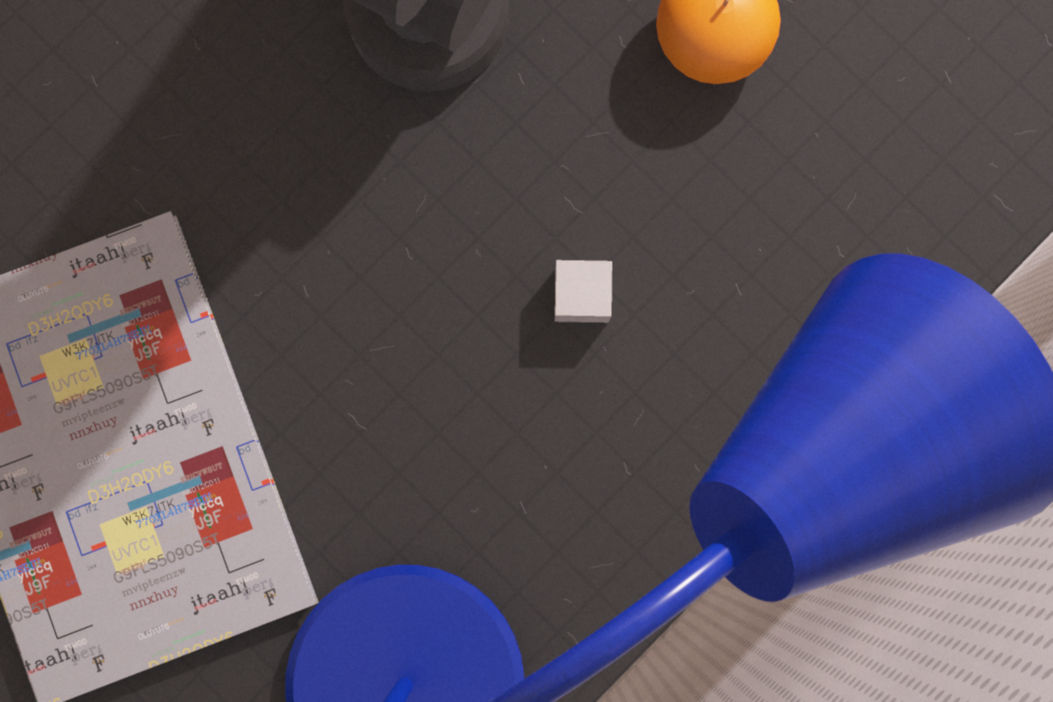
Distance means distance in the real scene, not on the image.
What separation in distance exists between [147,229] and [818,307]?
50.9 cm

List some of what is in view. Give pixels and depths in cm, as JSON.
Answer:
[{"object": "block", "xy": [583, 291], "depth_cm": 88.2}]

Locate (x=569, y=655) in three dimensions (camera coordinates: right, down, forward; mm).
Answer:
(11, 81, 428)

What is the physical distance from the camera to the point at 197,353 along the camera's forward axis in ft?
2.935

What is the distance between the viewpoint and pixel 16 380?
0.893 m

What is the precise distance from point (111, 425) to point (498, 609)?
0.779 feet

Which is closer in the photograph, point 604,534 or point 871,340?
point 871,340

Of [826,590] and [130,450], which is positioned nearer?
[130,450]

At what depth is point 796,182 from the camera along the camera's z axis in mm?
918

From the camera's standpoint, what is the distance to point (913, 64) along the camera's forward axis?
3.035 ft

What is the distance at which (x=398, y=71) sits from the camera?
89.1cm

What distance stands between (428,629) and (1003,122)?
43.5 centimetres

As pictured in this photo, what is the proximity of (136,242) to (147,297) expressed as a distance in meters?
0.032

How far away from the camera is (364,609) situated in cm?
87.7

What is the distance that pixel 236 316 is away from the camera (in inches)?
35.86

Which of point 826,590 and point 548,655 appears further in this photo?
point 826,590

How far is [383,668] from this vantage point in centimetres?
87.4

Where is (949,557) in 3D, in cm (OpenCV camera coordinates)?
(24.3, 11.9, 92.3)
